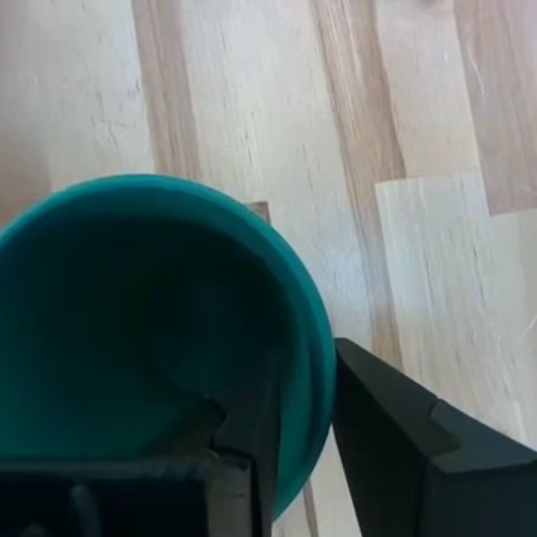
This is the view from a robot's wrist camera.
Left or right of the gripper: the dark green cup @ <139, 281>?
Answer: Left
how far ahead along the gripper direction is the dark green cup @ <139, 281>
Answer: 4.4 cm
